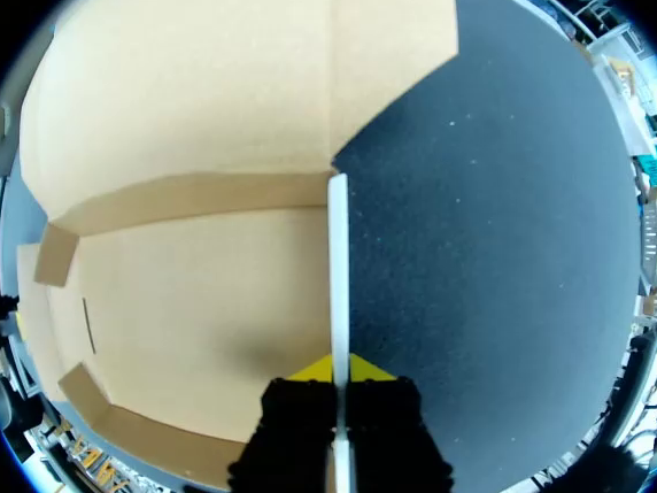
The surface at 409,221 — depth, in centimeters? 10.8 centimeters, roughly.
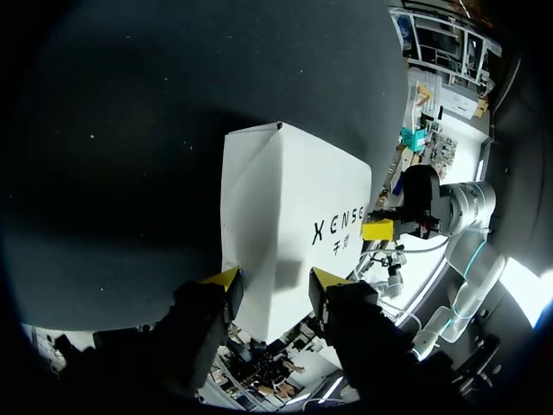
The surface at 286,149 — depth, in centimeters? 8.7 centimeters, roughly.
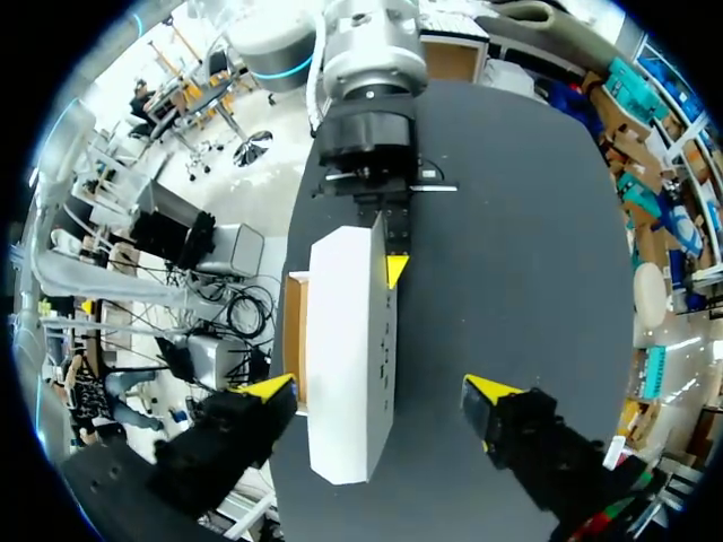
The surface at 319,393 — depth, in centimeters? 15.3 centimeters, roughly.
